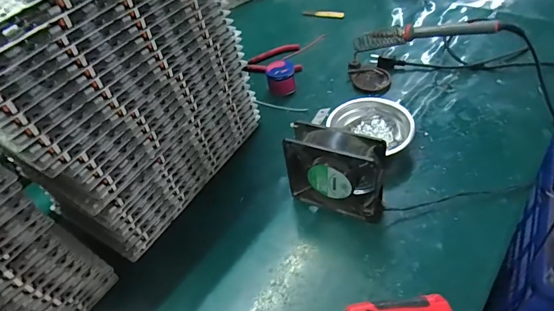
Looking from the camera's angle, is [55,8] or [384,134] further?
[384,134]

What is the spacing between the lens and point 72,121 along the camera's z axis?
15.02 inches

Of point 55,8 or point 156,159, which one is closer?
point 55,8

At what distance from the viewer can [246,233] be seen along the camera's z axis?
53.5 cm

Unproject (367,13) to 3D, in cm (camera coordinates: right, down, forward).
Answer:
(19.9, -31.4, 85.6)

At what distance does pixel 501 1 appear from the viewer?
2.696 feet

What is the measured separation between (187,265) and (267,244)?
109 mm

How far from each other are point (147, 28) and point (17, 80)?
0.137 meters

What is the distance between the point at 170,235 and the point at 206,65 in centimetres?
24.2

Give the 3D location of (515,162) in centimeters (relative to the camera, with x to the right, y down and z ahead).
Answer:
(33.4, 1.0, 54.2)

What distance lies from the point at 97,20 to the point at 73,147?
12.7 cm

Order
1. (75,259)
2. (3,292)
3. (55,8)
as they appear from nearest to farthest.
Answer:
(55,8)
(3,292)
(75,259)

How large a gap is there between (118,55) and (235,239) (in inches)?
10.87

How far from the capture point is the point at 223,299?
1.552 feet

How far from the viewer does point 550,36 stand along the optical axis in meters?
0.718

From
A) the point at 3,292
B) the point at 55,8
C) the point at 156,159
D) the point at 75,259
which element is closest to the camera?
the point at 55,8

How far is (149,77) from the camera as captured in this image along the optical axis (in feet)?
1.451

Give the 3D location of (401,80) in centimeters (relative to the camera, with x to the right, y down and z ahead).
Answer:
(22.8, -13.8, 71.0)

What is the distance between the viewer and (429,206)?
1.690ft

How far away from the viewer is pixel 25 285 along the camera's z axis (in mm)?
393

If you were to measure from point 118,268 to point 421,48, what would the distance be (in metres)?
0.681

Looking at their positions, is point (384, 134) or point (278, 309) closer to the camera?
point (278, 309)

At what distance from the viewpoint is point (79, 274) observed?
442 millimetres
